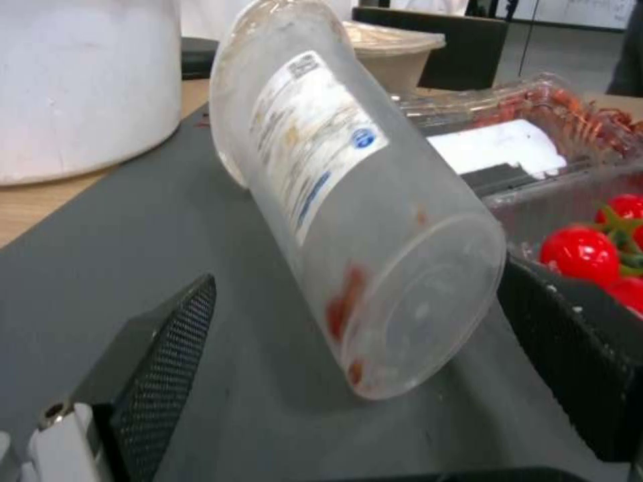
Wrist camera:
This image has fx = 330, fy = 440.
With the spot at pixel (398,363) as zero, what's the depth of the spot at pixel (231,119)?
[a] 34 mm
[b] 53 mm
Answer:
b
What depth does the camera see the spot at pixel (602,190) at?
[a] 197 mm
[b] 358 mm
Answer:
a
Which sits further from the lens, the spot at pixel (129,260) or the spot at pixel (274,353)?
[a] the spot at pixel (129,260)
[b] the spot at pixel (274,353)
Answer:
a
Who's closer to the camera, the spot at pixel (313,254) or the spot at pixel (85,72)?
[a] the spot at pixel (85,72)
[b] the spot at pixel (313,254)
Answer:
b
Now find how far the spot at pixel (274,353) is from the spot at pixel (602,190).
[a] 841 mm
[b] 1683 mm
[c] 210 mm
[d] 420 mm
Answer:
c
